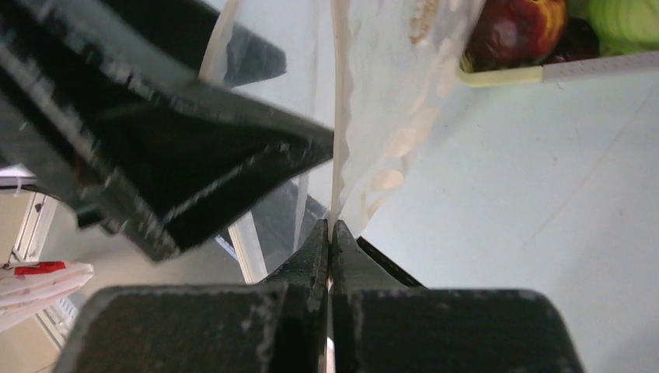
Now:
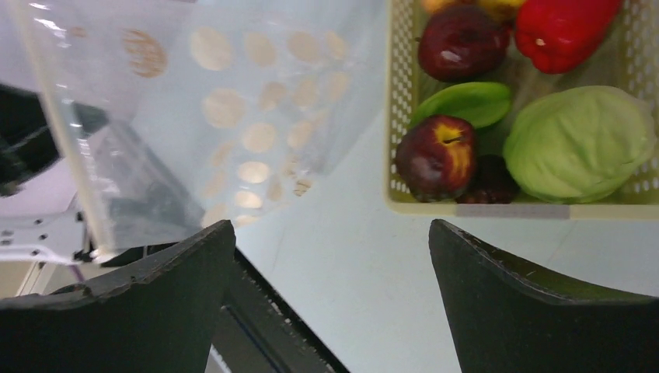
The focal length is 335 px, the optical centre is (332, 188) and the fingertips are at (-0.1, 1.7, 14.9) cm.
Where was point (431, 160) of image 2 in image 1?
[520, 23]
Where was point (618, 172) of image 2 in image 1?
out of view
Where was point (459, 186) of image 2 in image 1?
[544, 52]
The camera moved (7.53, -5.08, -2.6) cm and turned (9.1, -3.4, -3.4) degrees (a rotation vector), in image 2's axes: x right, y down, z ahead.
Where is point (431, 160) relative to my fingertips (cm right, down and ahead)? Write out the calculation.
In image 1: (520, 23)
Lens distortion: small
Corrected for the turn = (520, 23) rotated by (-9.1, 3.4, 3.4) degrees = (542, 92)
Disparity in x = 542 − 431 = 111 px
Pixels from centre = 542 − 332 = 210 px
Depth = (focal length × move right − pixels from centre × move ahead) / disparity = (335 × 7.53 − 210 × (-2.6)) / 111 = (2522.55 − (-546)) / 111 = 3068.55 / 111 = 27.6 cm
Right of the camera = (x − centre x) × depth / focal length = (431 − 332) × 27.6 / 335 = 8.2 cm
Down from the camera = (y − centre y) × depth / focal length = (160 − 188) × 27.6 / 335 = -2.3 cm
From the fingertips = (right, down, depth) − fingertips = (8.2, -2.3, 27.6) − (-0.1, 1.7, 14.9) = (8.3, -4.0, 12.7) cm
Between the fingers? no
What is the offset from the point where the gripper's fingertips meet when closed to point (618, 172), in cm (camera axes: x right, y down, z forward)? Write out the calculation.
In image 1: out of view, so can't triangulate
Estimated depth ≈ 22.9 cm
Right of the camera ≈ 19.8 cm
Down from the camera ≈ -1.1 cm
From the fingertips = (right, down, depth) − fingertips = (19.8, -1.1, 22.9) − (-0.1, 1.7, 14.9) = (19.9, -2.8, 8.0) cm
Between the fingers? no
